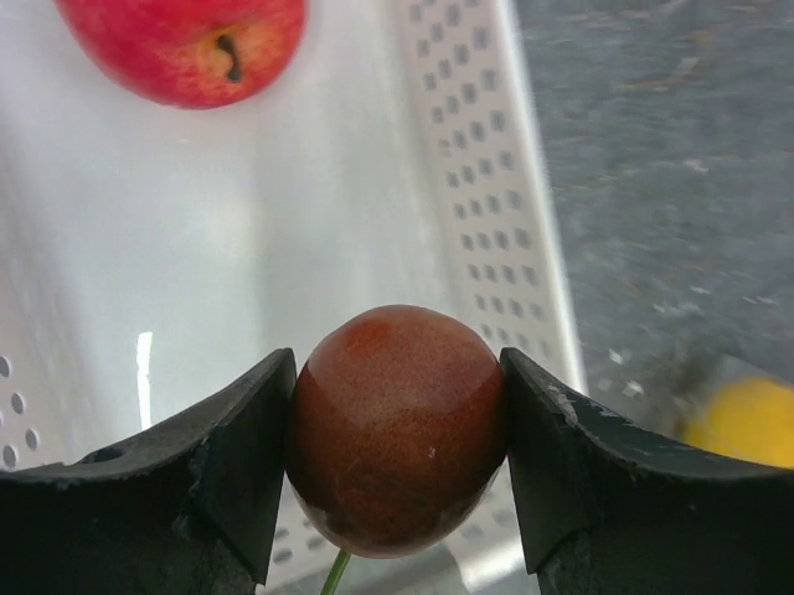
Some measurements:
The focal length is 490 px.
- range to the red-pink apple: 15.3 centimetres
- range to the white perforated basket: 19.9 centimetres
- range to the brownish round fruit: 10.7 centimetres
- grip width for the brownish round fruit: 5.4 centimetres
